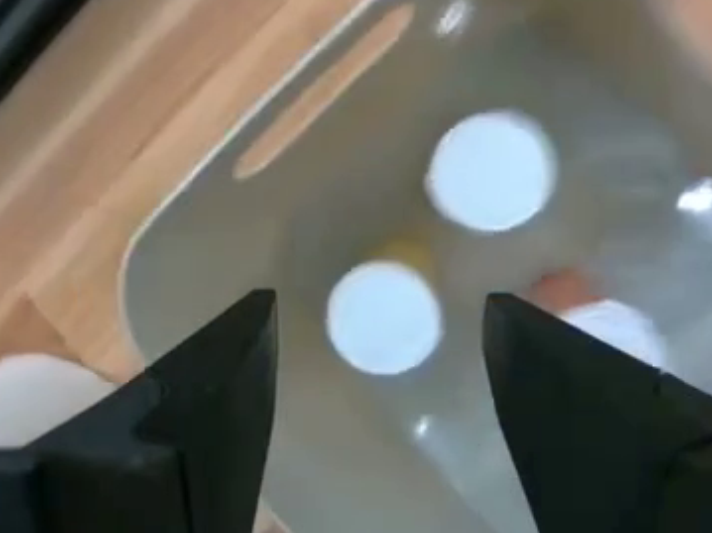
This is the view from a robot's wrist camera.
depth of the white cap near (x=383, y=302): 0.155 meters
